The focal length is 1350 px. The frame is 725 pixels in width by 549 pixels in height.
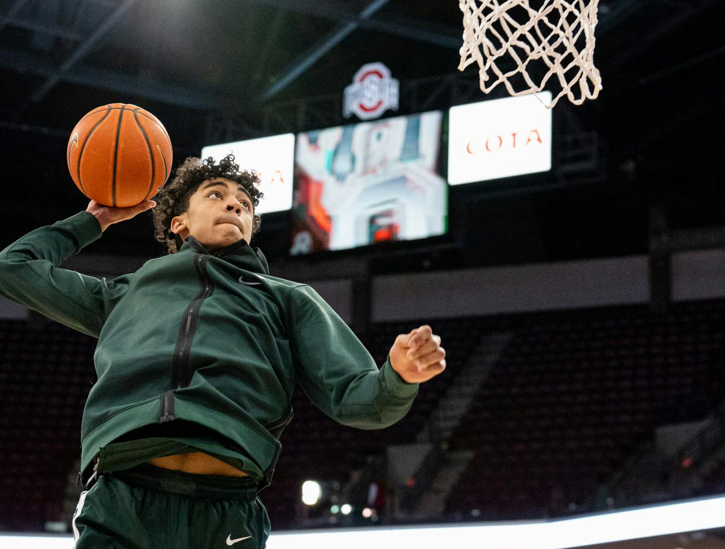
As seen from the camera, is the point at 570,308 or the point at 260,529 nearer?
the point at 260,529

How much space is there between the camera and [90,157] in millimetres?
2877

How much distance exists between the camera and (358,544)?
48.8 feet

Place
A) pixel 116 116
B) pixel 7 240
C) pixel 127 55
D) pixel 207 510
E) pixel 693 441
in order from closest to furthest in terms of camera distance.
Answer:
pixel 207 510 < pixel 116 116 < pixel 693 441 < pixel 127 55 < pixel 7 240

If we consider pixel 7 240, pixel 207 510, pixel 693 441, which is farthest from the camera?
pixel 7 240

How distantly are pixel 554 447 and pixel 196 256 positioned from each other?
13547 millimetres

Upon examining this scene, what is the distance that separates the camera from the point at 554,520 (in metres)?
14.5

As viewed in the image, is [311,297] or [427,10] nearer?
[311,297]

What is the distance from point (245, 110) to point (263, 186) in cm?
104

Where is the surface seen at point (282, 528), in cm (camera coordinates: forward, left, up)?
(1511, 89, -282)

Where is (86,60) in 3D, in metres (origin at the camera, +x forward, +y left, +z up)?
(17.58, 3.62, 2.80)

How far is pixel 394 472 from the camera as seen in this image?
635 inches

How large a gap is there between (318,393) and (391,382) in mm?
281

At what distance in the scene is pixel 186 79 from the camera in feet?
58.2

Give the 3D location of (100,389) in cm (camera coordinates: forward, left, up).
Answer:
(235, 46, -20)

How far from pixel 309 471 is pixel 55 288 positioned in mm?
13935

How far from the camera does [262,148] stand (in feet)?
54.3

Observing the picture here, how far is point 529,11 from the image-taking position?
4.87m

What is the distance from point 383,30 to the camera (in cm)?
1621

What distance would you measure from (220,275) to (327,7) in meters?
13.1

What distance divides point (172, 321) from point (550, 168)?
12.5 metres

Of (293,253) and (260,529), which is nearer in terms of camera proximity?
(260,529)

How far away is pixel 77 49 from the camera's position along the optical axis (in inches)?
639
